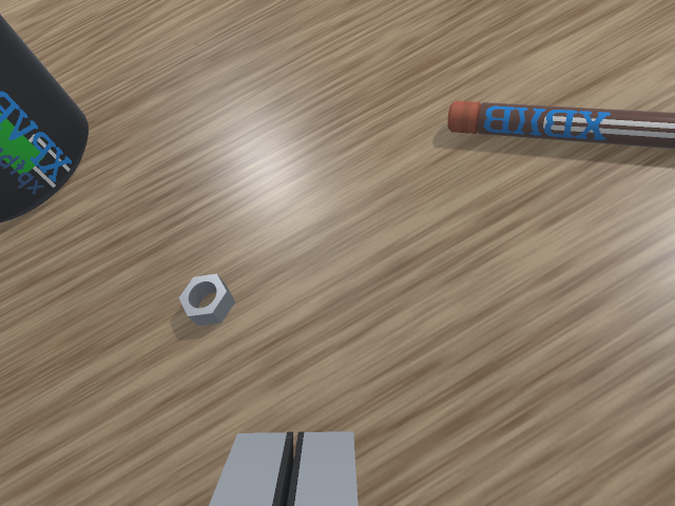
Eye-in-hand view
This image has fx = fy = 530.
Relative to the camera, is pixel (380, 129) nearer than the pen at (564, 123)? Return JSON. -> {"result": false}
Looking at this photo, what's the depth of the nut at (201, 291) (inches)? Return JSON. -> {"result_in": 6.2}
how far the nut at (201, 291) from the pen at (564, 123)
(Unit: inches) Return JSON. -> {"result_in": 4.6}
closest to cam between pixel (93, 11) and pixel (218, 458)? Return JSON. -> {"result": "pixel (218, 458)"}
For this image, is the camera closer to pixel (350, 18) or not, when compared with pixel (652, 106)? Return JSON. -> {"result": false}
